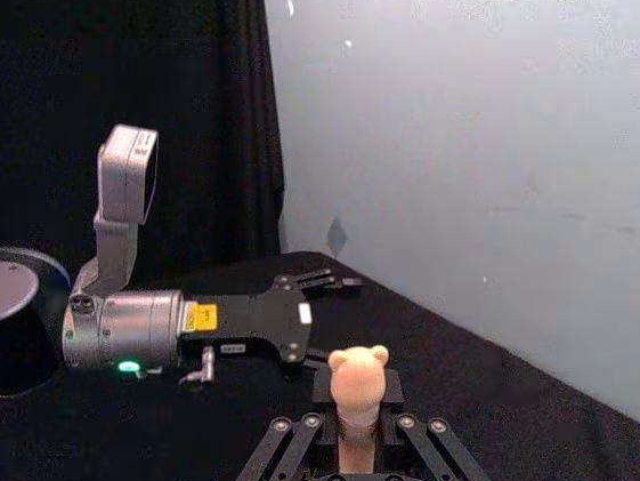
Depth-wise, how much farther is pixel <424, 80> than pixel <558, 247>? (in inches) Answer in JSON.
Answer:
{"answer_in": 4.5}
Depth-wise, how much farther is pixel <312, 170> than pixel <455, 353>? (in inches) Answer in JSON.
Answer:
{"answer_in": 13.1}
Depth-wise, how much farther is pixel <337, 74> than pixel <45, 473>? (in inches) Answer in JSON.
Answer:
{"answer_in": 14.0}
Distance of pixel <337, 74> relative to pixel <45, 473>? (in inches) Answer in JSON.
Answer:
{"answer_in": 25.1}
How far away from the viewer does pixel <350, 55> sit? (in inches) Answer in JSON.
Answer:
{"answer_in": 27.3}
